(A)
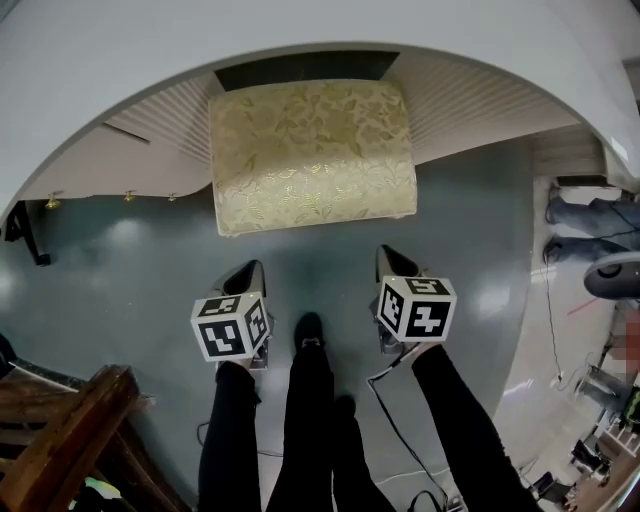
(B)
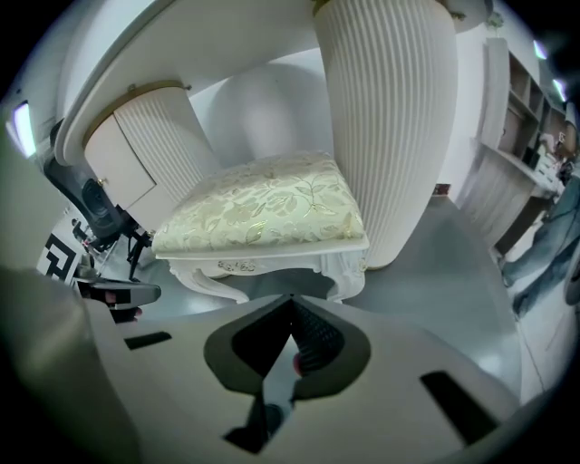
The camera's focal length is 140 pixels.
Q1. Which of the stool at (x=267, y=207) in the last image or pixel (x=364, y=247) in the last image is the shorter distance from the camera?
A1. pixel (x=364, y=247) in the last image

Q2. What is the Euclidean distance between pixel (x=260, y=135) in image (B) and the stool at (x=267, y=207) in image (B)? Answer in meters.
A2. 0.627

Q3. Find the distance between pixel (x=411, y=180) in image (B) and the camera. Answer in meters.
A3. 0.240

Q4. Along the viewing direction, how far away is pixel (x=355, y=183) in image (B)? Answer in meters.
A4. 0.315

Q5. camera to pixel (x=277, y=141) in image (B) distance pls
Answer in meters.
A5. 0.599

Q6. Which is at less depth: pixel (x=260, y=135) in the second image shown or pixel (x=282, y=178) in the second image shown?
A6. pixel (x=282, y=178) in the second image shown

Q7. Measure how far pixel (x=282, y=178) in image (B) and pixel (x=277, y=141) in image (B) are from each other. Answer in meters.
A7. 0.558

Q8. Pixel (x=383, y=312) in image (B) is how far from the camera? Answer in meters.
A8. 0.362

